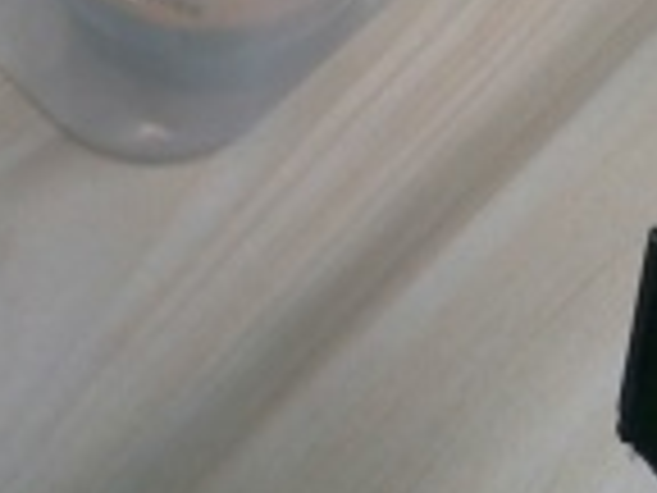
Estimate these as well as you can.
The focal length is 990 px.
**Question:** How much distance lies between point [294, 362] and point [577, 445], point to point (centimetres)?
**Answer:** I get 5.4 cm.

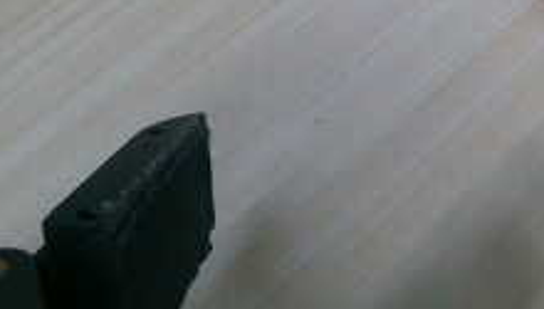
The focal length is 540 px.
**Question:** How much distance lies between point [144, 30] and point [142, 243], point to point (centimetres)?
**Answer:** I get 8.2 cm.

